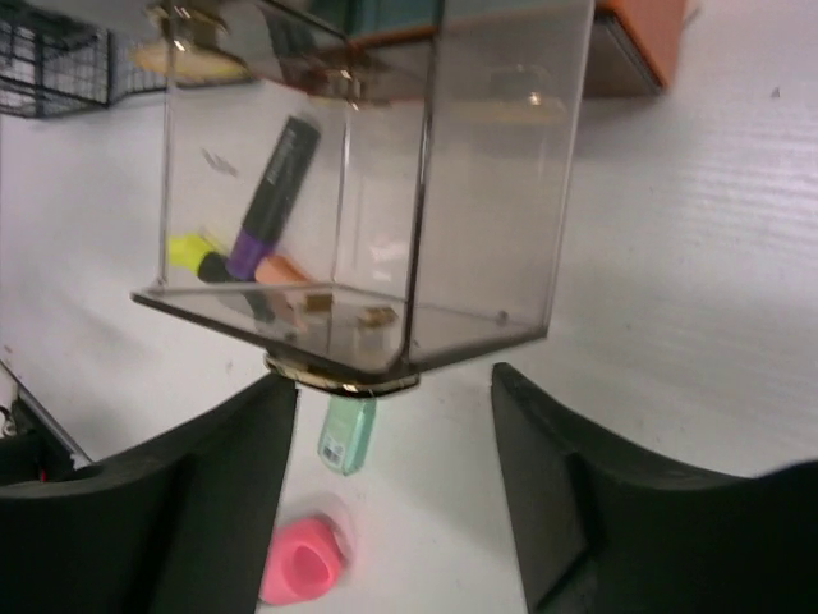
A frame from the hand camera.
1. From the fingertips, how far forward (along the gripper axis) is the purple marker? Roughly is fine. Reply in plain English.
The remaining forward travel before the fingers are even with the purple marker is 15 centimetres.
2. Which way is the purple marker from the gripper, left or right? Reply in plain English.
To grasp the purple marker, the jaws have to slide left.
